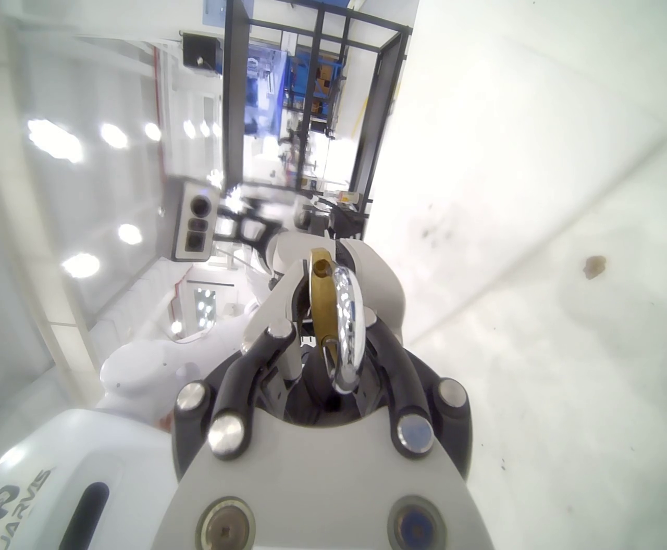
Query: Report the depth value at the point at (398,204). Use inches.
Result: 16.4 inches from the camera.
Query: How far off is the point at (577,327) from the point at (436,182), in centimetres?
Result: It's about 22.1 centimetres.
